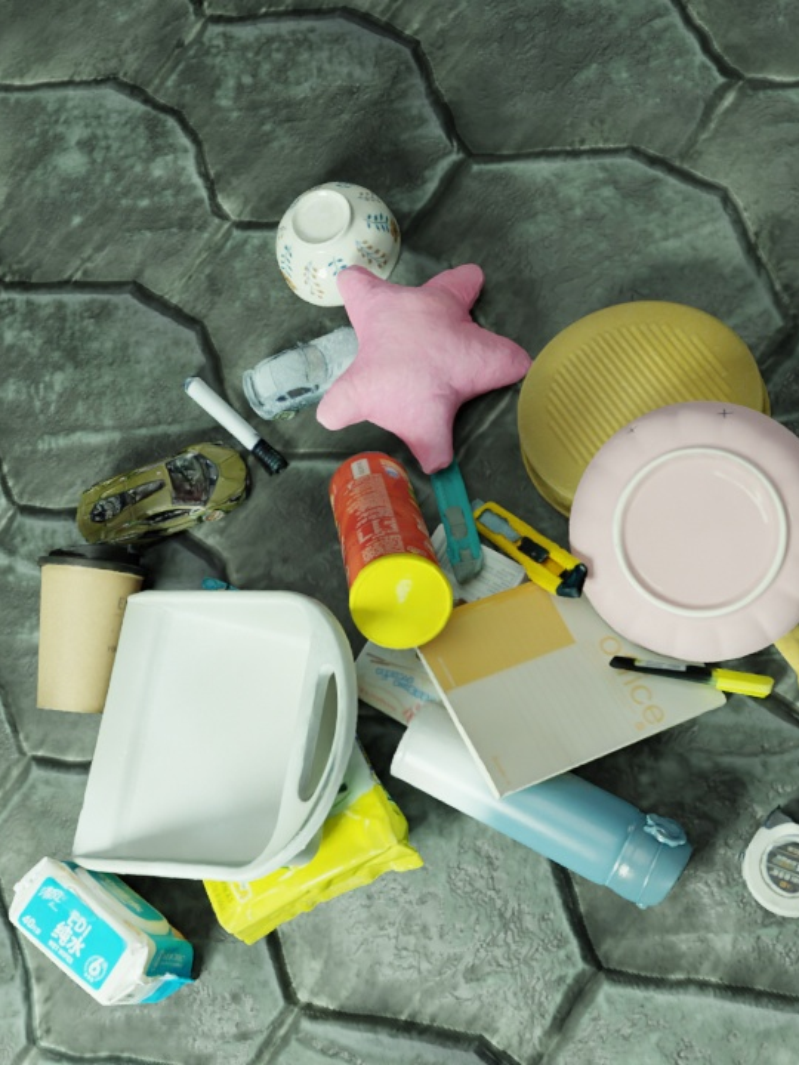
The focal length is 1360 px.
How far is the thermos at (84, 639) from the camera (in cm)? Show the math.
Opposite edges: (93, 544), (89, 713)
Actual size parallel to the image plane ≈ 14.3 cm
Apparent size = √((93 - 89)² + (713 - 544)²) = 169 px
Depth = focal length · actual size / apparent size = 1360 · 14.3 / 169 = 115.1 cm
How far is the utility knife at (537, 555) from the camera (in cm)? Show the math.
Opposite edges: (473, 514), (582, 588)
Actual size parallel to the image plane ≈ 10.2 cm
Apparent size = √((582 - 473)² + (588 - 514)²) = 132 px
Depth = focal length · actual size / apparent size = 1360 · 10.2 / 132 = 105.1 cm
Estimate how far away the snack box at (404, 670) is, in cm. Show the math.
Opposite edges: (486, 546), (382, 713)
Actual size parallel to the image plane ≈ 15.7 cm
Apparent size = √((486 - 382)² + (713 - 546)²) = 197 px
Depth = focal length · actual size / apparent size = 1360 · 15.7 / 197 = 108.4 cm
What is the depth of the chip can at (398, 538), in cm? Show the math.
Opposite edges: (345, 460), (421, 646)
Actual size parallel to the image plane ≈ 15.2 cm
Apparent size = √((421 - 345)² + (646 - 460)²) = 201 px
Depth = focal length · actual size / apparent size = 1360 · 15.2 / 201 = 102.8 cm
